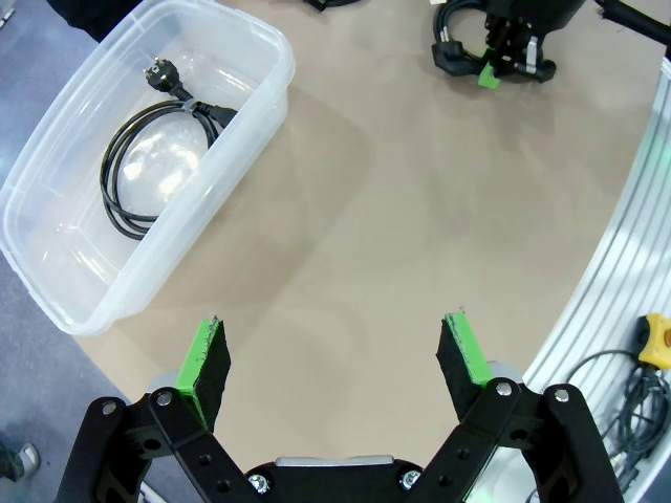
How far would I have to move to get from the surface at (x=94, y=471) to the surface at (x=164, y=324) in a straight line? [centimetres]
34.7
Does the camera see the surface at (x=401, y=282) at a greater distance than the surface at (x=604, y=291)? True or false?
False
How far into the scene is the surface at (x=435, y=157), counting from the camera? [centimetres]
39.4
